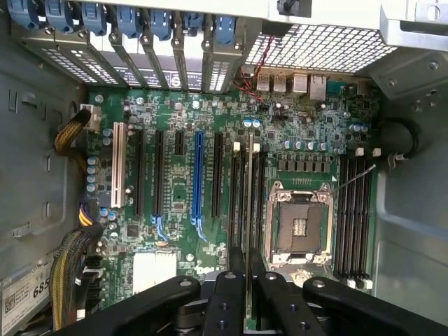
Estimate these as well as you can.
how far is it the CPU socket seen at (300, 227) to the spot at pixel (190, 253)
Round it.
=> 0.13 m
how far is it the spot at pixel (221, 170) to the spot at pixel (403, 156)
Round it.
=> 0.19 m
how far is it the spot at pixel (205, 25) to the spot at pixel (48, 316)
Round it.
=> 0.28 m
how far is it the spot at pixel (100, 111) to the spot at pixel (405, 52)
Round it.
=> 0.28 m
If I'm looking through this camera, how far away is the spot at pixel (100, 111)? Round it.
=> 0.28 m
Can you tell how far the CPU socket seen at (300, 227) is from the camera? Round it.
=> 0.31 m
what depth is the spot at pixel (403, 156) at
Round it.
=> 0.28 m
